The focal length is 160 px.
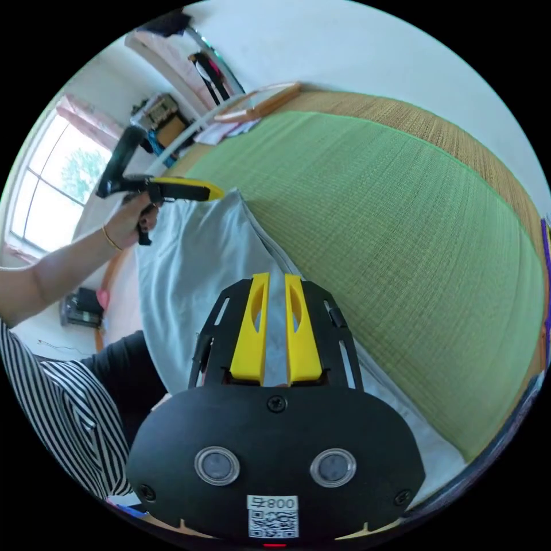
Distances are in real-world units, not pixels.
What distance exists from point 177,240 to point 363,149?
1.727ft

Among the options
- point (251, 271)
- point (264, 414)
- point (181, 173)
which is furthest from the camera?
point (181, 173)

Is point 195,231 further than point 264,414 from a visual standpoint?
Yes

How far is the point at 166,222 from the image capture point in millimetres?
429

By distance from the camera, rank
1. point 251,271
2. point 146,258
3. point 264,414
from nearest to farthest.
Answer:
point 264,414
point 251,271
point 146,258

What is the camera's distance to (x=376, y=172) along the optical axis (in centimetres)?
25.6

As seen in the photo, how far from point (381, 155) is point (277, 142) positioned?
0.323m

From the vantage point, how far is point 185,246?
1.186ft

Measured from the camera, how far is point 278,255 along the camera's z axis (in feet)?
0.857

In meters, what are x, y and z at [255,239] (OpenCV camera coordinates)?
(-0.044, -0.075, 0.290)

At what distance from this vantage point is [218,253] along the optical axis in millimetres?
322

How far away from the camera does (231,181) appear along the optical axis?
1.408 feet

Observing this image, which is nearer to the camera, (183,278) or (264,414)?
(264,414)

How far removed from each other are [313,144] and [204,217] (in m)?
0.350

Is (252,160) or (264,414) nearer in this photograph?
(264,414)

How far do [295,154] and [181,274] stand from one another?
424mm

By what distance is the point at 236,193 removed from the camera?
0.334m

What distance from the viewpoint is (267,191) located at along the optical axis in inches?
13.81

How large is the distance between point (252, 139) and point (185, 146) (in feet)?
7.994

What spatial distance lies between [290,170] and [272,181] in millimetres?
53

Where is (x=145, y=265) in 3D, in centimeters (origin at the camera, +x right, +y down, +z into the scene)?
(-42.3, -4.7, 40.7)

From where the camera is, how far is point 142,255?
43.0 centimetres

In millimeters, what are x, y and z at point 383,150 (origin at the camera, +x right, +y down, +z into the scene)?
(244, -305, 259)
